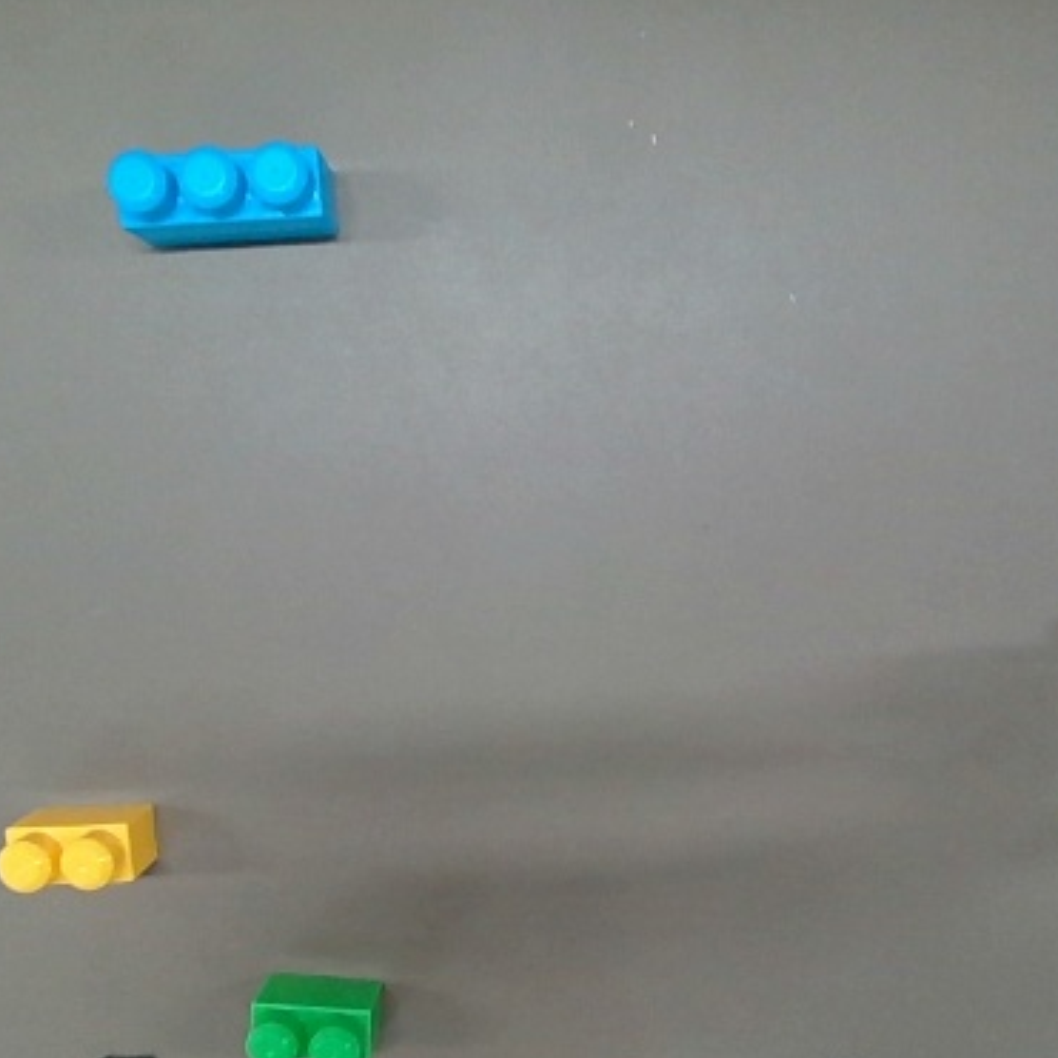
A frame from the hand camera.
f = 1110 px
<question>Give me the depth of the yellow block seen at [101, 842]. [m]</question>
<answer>Somewhere near 0.552 m.</answer>
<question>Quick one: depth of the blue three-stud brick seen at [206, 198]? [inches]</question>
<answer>The depth is 19.7 in.</answer>
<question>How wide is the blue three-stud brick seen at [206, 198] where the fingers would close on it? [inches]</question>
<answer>1.7 in or so.</answer>
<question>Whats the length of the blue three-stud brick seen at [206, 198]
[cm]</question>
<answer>9.7 cm.</answer>
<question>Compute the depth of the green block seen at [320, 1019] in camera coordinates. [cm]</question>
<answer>Looks like 57.0 cm.</answer>
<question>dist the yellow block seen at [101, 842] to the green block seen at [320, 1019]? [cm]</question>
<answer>14.3 cm</answer>
